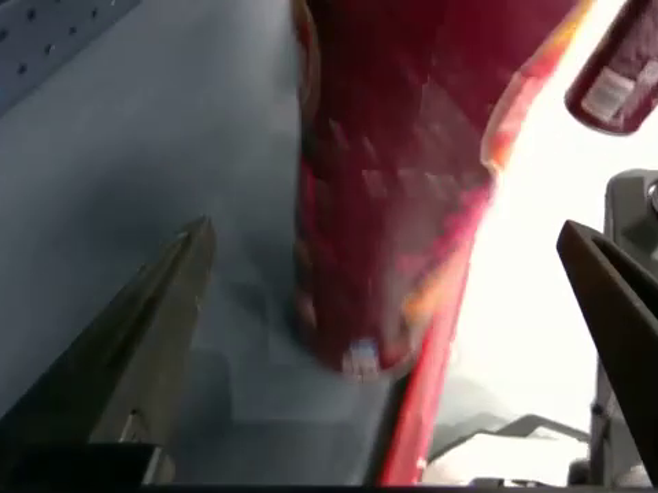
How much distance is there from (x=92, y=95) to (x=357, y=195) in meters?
0.274

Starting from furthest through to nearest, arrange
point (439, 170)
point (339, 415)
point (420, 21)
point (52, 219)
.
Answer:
point (52, 219) → point (339, 415) → point (439, 170) → point (420, 21)

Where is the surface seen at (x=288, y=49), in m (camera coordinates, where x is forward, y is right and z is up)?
(0.361, -0.032, 0.156)

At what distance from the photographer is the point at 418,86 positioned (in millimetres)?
101

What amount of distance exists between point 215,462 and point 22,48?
29.3cm

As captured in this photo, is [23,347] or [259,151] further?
[259,151]

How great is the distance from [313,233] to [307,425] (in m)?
0.100

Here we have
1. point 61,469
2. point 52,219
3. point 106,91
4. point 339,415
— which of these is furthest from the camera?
point 106,91

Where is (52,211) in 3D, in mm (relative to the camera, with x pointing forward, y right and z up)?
(267, -158, 20)

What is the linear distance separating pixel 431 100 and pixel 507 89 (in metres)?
0.018

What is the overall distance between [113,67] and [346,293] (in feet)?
0.929

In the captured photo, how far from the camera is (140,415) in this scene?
8.6cm

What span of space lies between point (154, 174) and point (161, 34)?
0.500ft

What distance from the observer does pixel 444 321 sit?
9.46 inches

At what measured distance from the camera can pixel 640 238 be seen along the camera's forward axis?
45.1 cm

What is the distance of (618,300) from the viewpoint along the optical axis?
94 mm

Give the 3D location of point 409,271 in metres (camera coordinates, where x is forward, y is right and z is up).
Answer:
(0.153, 0.027, -0.009)

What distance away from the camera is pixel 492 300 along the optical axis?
4.282ft

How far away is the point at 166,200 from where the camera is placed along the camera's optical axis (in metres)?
0.273

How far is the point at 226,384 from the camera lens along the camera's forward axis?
215 millimetres

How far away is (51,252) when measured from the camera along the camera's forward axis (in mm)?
252

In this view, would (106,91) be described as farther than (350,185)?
Yes

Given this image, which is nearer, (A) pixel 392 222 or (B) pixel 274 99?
(A) pixel 392 222
